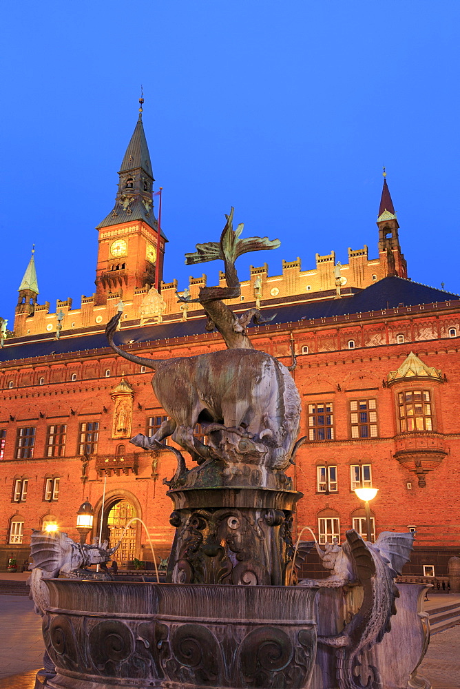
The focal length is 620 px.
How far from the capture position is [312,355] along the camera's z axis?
35531 mm

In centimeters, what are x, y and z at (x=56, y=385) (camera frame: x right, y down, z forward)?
(-1197, 283, 4294)

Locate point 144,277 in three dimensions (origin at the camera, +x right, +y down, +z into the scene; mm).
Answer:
(-7567, -5926, 54812)

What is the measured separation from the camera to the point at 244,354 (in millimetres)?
8914

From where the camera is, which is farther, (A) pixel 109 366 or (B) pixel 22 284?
(B) pixel 22 284

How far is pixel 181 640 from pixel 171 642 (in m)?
0.13

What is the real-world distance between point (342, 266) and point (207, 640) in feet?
126

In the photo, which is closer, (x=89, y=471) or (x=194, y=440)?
(x=194, y=440)

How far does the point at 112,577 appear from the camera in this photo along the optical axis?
10.2m

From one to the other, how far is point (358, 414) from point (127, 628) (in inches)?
1123

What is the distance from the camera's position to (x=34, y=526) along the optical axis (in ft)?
133

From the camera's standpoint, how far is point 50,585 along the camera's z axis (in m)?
7.32

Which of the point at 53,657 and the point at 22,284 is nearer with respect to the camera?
the point at 53,657

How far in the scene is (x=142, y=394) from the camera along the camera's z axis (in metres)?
39.7

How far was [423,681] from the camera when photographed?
806cm

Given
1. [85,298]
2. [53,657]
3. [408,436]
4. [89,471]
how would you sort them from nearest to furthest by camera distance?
[53,657] → [408,436] → [89,471] → [85,298]

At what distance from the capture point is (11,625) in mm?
14164

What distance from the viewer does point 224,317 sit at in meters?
9.88

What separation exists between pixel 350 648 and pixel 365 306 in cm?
3127

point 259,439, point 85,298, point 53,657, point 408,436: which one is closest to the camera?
point 53,657

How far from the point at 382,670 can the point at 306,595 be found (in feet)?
7.69

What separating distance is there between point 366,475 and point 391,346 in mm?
7017

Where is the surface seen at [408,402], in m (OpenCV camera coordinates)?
(9.20, 3.00, 31.97)
